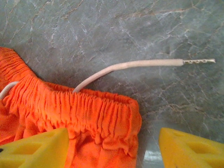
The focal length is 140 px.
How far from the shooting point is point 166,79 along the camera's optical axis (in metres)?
0.098

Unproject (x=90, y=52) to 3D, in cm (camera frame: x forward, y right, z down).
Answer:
(12.6, -2.2, -2.9)

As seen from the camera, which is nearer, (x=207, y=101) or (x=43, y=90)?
(x=207, y=101)

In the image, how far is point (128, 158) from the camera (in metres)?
0.106

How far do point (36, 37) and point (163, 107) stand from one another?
15.8 centimetres

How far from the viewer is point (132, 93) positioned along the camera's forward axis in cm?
11.3

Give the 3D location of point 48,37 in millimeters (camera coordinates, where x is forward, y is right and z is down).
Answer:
(150, -71, -50)

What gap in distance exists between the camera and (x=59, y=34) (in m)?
0.141

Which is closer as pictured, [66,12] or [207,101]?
[207,101]

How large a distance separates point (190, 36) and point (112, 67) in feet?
0.200

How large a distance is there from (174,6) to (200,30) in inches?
0.90

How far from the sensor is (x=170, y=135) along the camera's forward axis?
78mm

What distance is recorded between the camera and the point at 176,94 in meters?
0.097

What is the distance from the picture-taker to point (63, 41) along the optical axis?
0.460ft

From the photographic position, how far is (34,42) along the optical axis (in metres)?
0.163

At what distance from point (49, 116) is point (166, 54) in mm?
109

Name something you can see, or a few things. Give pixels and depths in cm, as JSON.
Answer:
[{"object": "white drawstring", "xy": [133, 64], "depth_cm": 10.7}]
